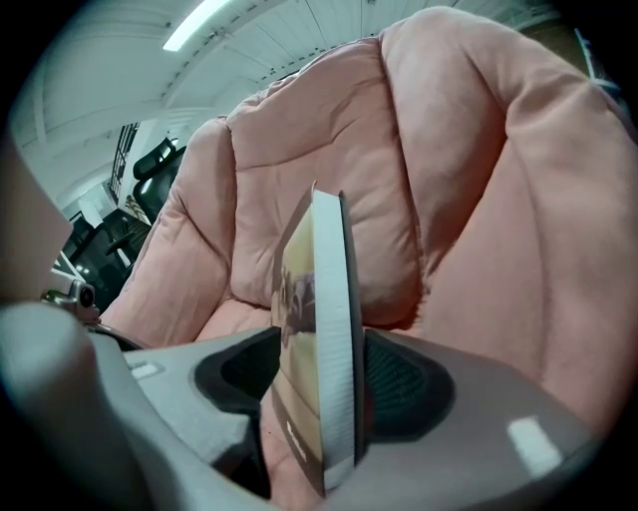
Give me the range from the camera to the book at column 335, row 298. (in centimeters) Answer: 8.5 cm
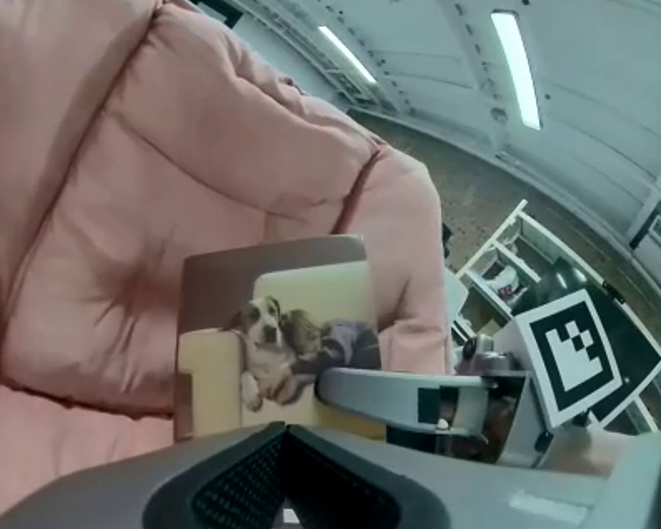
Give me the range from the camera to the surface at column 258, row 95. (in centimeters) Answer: 27.0 cm
